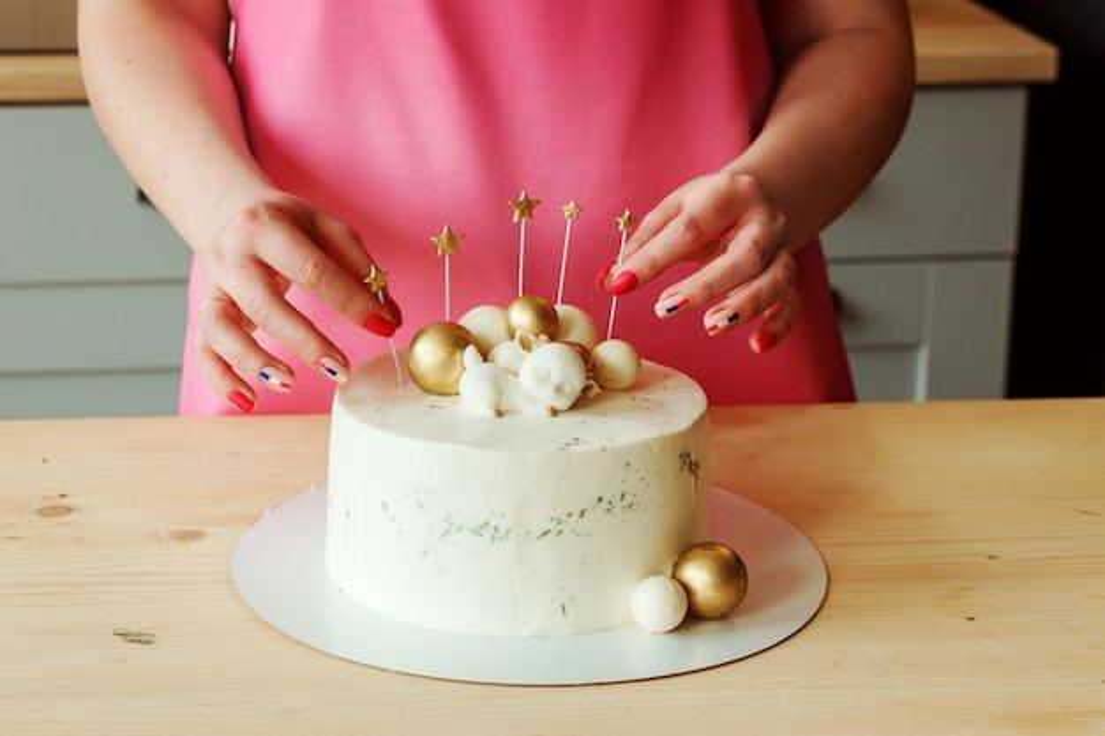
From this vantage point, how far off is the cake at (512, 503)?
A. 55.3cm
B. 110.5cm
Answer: B
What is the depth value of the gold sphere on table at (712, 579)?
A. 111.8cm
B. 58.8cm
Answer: A
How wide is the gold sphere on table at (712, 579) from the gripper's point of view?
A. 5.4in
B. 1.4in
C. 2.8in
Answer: B
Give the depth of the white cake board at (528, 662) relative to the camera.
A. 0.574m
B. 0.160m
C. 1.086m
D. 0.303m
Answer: C
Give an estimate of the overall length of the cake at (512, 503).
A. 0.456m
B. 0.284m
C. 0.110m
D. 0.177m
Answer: D
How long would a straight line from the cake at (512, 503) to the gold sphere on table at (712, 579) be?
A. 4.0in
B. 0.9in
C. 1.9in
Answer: A
